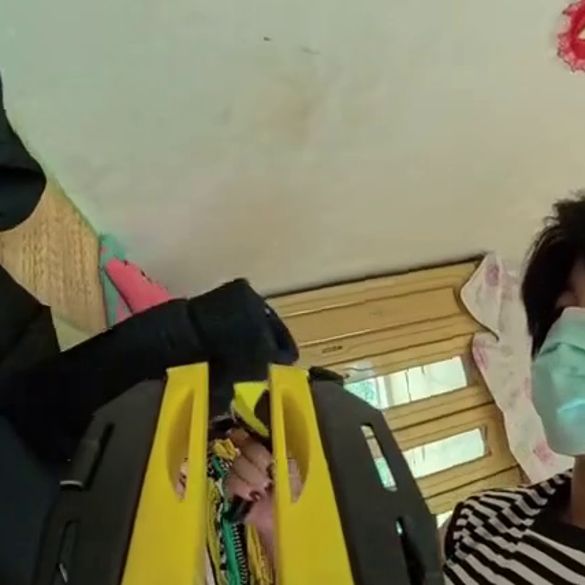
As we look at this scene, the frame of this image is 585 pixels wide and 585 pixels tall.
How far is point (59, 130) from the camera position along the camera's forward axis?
478mm

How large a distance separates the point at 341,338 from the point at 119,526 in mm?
1479

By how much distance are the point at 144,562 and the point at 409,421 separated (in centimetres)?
159.3

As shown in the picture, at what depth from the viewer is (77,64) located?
39.3cm

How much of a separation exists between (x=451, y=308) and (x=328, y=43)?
1364 mm

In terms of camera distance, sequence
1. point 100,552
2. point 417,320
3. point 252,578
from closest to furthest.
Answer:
1. point 100,552
2. point 252,578
3. point 417,320

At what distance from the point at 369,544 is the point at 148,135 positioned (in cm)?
63.2

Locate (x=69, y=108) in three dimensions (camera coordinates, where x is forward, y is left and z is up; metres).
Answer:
(0.450, 0.291, 0.269)

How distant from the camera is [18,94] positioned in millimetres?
388

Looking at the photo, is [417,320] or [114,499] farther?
[417,320]

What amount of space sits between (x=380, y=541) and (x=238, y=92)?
0.598 metres

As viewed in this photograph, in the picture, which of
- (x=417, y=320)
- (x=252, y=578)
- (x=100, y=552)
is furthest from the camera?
(x=417, y=320)

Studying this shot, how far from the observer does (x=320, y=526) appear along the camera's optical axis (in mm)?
67

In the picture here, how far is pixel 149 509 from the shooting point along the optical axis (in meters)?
0.065

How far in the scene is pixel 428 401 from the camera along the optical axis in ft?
4.993

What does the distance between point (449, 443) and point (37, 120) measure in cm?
171.5

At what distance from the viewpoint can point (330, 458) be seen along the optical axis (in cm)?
8.5

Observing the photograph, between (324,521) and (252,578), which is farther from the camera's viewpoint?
(252,578)

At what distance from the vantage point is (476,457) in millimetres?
1498

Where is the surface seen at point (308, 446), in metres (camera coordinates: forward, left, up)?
(0.087, -0.004, -0.036)

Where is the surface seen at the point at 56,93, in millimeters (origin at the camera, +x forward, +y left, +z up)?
(417, 291, 278)

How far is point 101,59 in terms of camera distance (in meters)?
0.402
